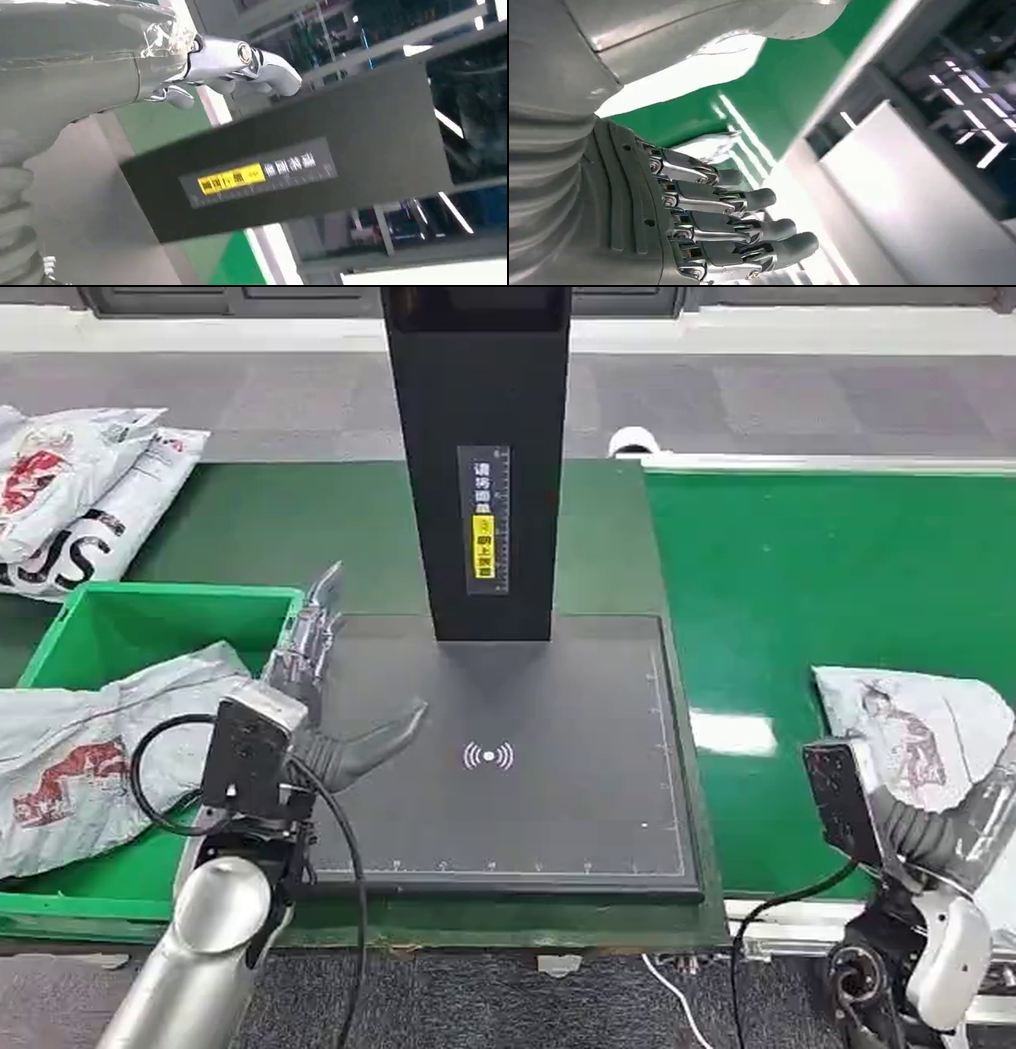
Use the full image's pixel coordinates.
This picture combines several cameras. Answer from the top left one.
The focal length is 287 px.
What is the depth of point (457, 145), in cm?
28.2
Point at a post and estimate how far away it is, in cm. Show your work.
Position in the image: (287, 174)
Opposite edges: (313, 92), (354, 208)
Apparent size = sqrt((354 - 313)**2 + (208 - 92)**2) = 123 px
Actual size ~ 14.5 cm
Depth = focal length * actual size / apparent size = 287 * 14.5 / 123 = 33.8 cm
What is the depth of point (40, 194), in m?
0.315
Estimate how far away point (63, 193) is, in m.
0.343
